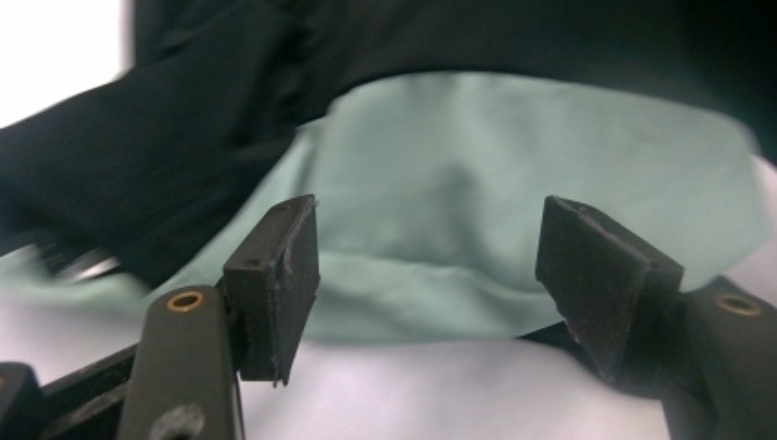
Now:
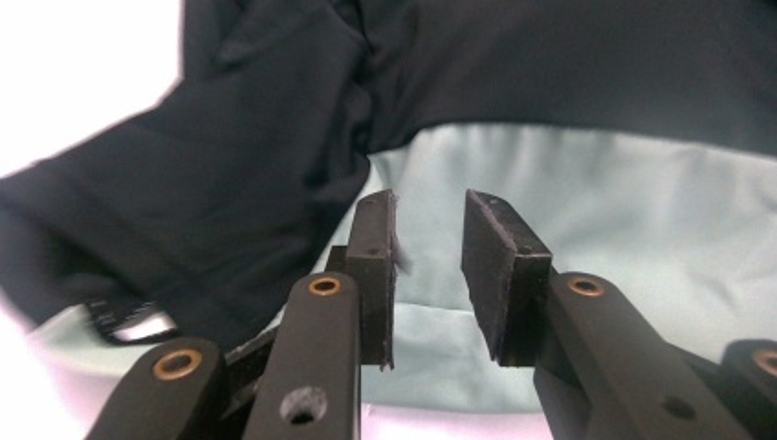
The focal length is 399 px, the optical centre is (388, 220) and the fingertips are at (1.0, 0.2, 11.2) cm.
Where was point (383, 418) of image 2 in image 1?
[327, 357]
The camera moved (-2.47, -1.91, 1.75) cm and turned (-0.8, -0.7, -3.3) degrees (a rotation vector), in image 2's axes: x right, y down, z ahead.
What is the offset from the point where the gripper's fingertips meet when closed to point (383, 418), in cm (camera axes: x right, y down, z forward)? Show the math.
In image 1: (327, 357)
Lens distortion: small
With the camera's turn undone = (327, 357) rotated by (0.8, 0.7, 3.3) degrees = (325, 347)
Disparity in y = 347 - 418 = -71 px
Pixels from centre = 347 - 220 = 127 px
Depth = (focal length * move down - pixels from centre * move ahead) / disparity = (399 * (-1.91) - 127 * 1.75) / (-71) = (-762.09 - 222.25) / (-71) = -984.34 / (-71) = 13.9 cm
Right of the camera = (x - centre x) * depth / focal length = (383 - 388) * 13.9 / 399 = -0.2 cm
Down from the camera = (y - centre y) * depth / focal length = (418 - 220) * 13.9 / 399 = 6.9 cm
Offset = (right, down, depth) - fingertips = (-0.2, 6.9, 13.9) - (1.0, 0.2, 11.2) = (-1.2, 6.7, 2.7) cm
Between the fingers? no
